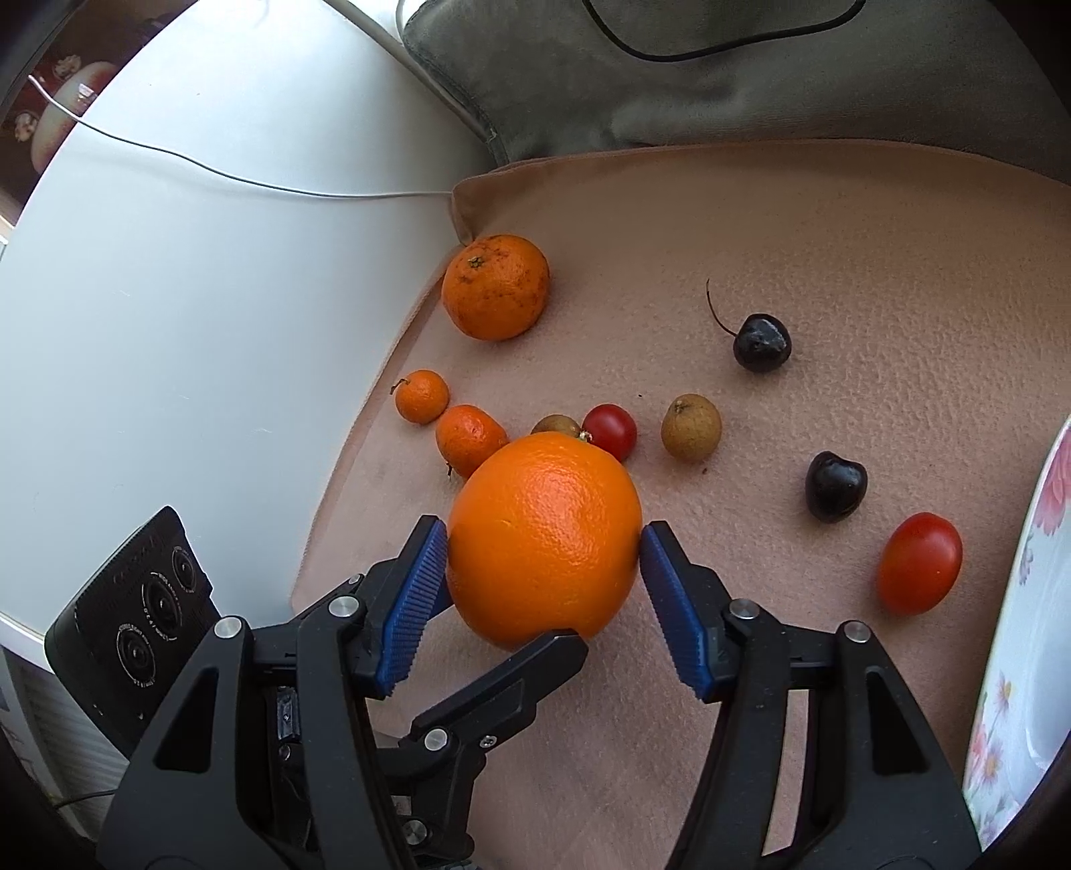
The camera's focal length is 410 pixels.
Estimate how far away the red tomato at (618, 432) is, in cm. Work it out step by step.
True size ≈ 2.5 cm
Edge pixels: (588, 413), (635, 443)
Apparent size = √((635 − 588)² + (443 − 413)²) = 56 px
Distance = focal length × true size / apparent size = 410 × 2.5 / 56 = 18.3 cm
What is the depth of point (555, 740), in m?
0.136
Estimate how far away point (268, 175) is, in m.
0.218
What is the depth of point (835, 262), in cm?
14.8
